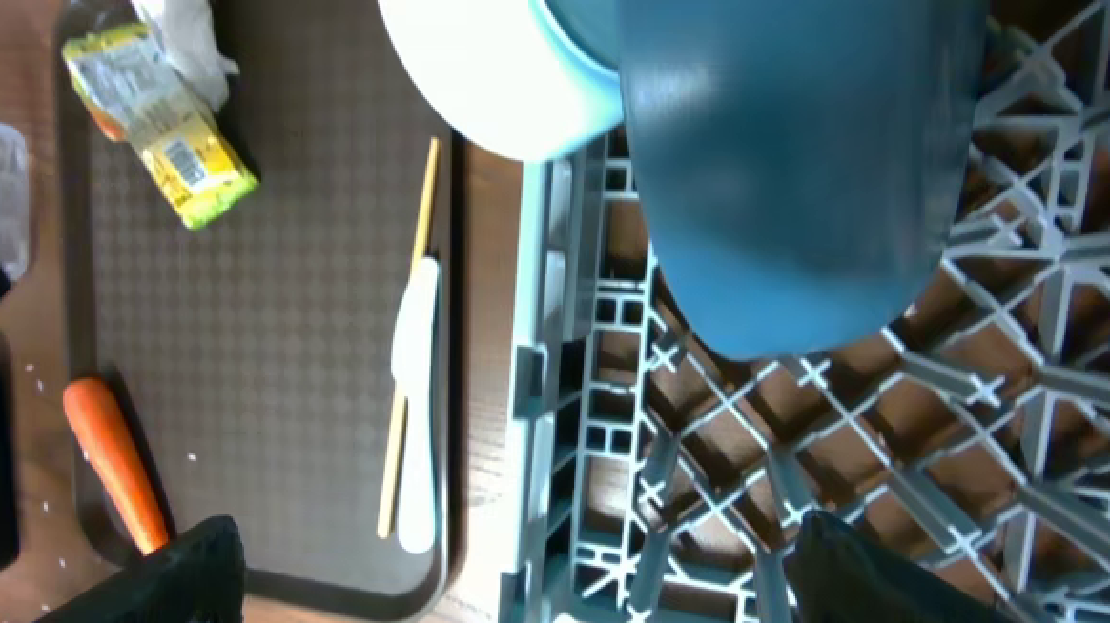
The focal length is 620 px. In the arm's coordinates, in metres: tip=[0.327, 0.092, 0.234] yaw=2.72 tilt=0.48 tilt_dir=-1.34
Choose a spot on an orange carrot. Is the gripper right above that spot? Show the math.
Orange carrot: pixel (90, 402)
Going straight down, the gripper lands at: (662, 383)
Gap right in the picture ≈ -0.385 m
Gap up in the picture ≈ -0.030 m
Picture right, in the arm's axes = (cos(yaw), sin(yaw)) = (cos(2.72), sin(2.72)) = (-0.912, 0.409)
Picture up, in the arm's axes = (-sin(yaw), cos(yaw)) = (-0.409, -0.912)
Move = gap right · picture right + gap up · picture up = -0.385 · (-0.912, 0.409) + (-0.030) · (-0.409, -0.912) = (0.363, -0.130) m
Goal = tip + move = (0.327, 0.092) + (0.363, -0.130) = (0.690, -0.038) m
Distance to move = √(0.363² + (-0.130)²) = 0.386 m
Lined up (within 0.02 m)? 0.386 ≥ 0.02, so no
